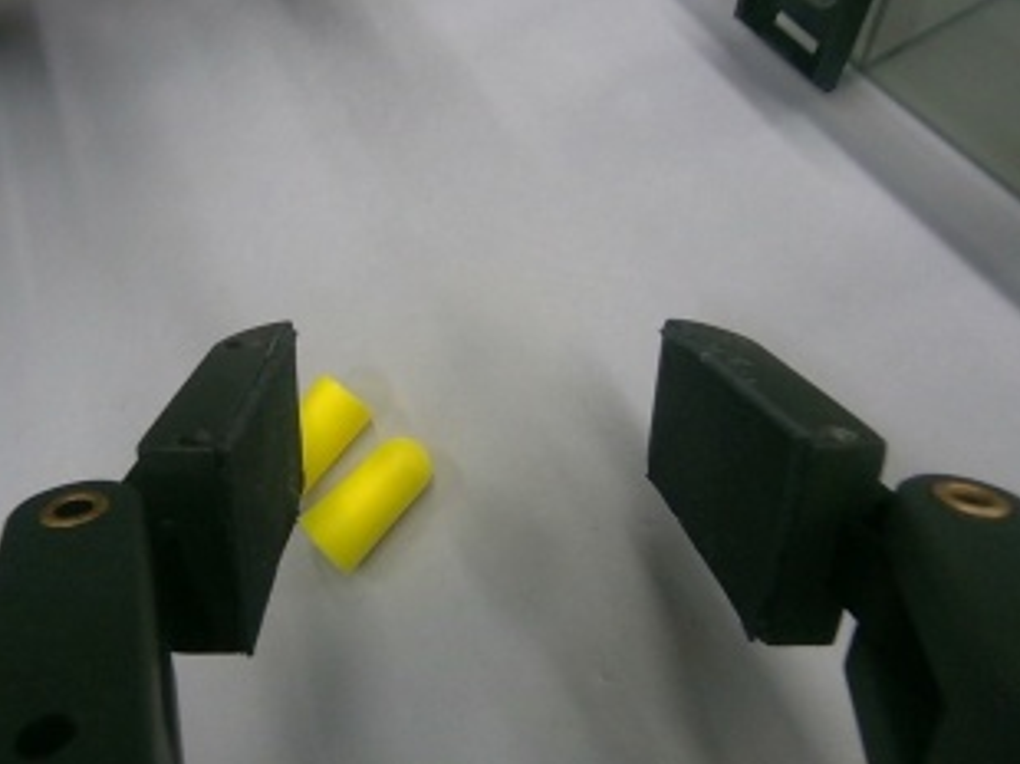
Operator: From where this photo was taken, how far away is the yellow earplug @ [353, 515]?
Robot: 0.119 m.
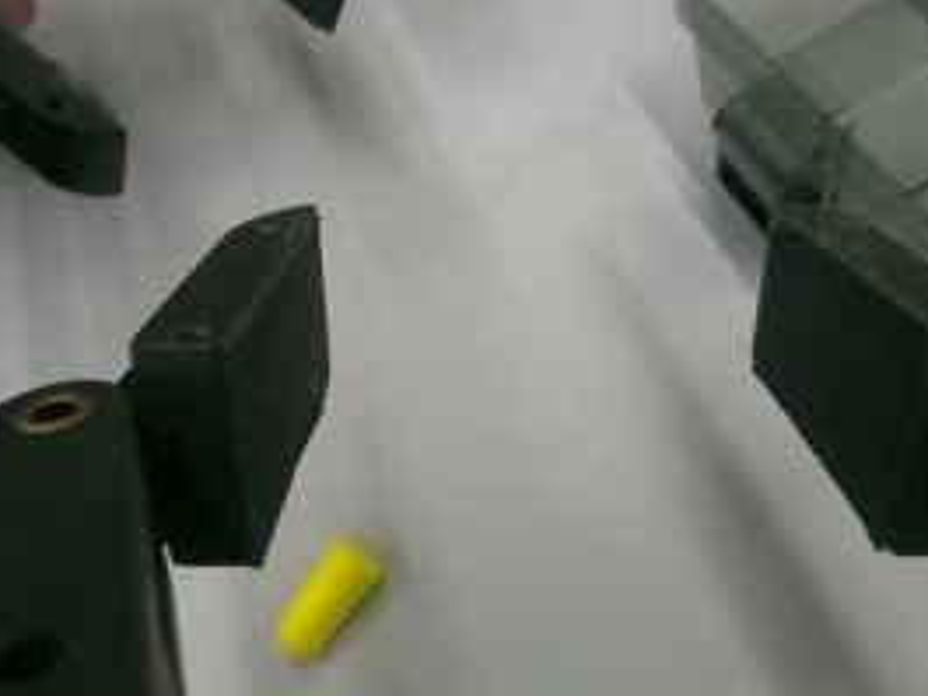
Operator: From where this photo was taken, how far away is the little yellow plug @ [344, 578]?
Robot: 0.151 m.
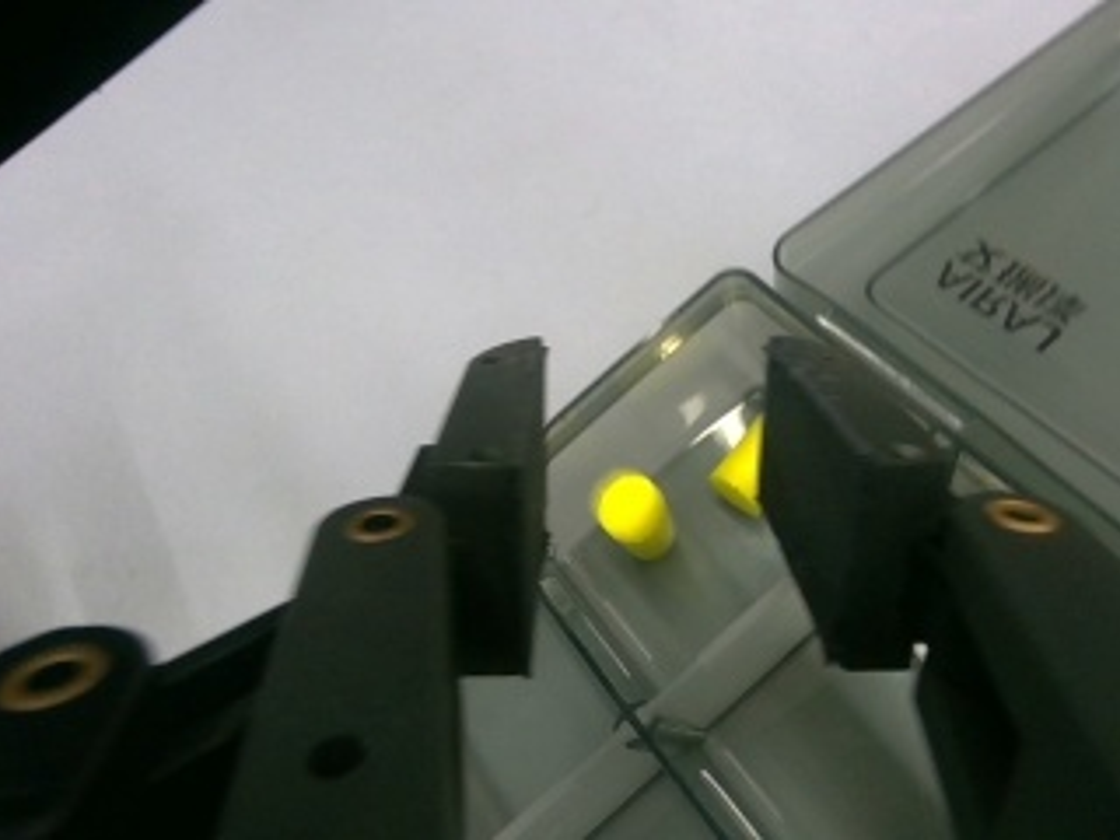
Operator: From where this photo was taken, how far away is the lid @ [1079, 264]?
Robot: 0.162 m.
